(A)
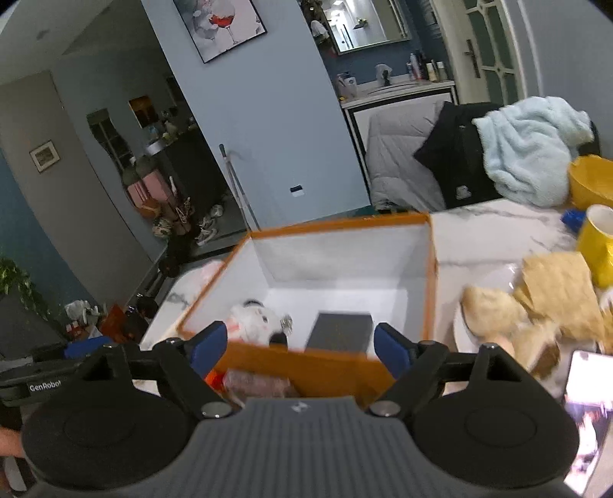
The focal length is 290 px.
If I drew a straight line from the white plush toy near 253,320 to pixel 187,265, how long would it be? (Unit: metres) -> 2.316
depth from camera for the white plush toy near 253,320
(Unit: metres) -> 0.384
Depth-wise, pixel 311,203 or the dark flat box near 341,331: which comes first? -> dark flat box near 341,331
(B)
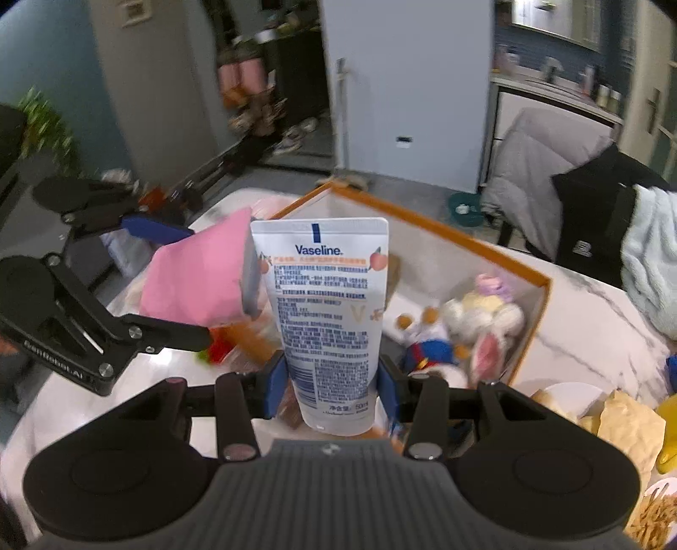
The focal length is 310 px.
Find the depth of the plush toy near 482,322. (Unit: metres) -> 0.270
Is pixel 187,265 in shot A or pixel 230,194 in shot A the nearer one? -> pixel 187,265 in shot A
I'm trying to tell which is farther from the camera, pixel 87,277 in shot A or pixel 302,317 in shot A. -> pixel 87,277 in shot A
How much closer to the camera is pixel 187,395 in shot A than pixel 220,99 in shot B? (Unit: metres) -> 2.228
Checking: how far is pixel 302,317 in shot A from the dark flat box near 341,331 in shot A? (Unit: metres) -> 0.102
